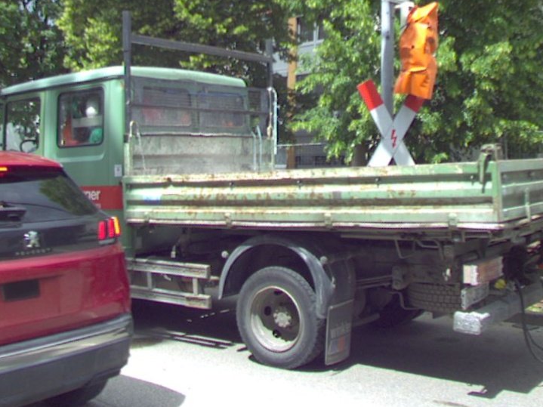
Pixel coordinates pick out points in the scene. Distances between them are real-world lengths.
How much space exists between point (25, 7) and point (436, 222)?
38.0m

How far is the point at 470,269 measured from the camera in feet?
16.1

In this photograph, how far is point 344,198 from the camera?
16.6ft

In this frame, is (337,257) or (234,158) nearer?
(337,257)

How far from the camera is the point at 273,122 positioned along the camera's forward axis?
796 centimetres

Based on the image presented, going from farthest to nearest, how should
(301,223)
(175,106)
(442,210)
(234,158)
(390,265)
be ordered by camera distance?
(234,158) > (175,106) > (390,265) > (301,223) > (442,210)

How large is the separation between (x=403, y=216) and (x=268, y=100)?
11.3 ft

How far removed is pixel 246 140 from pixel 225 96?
50cm

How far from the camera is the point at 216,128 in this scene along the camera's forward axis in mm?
7440

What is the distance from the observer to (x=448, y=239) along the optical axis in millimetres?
5284

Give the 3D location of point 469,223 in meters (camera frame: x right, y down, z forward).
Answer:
(1.16, 0.11, 4.58)

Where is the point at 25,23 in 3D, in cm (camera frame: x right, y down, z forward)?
(-1083, -767, 3204)

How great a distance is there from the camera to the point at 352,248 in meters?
5.86

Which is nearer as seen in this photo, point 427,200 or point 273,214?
point 427,200

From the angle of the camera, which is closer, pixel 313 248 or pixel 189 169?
pixel 313 248

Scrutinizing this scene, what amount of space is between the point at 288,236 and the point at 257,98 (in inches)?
115

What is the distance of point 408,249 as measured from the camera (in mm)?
5240

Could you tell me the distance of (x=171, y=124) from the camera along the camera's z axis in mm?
6897

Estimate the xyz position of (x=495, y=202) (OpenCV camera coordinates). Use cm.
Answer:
(130, -1, 453)

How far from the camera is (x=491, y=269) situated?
205 inches

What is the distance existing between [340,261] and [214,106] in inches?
101

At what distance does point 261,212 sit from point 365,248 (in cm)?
98

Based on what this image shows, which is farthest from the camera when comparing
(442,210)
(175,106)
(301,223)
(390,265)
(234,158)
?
(234,158)
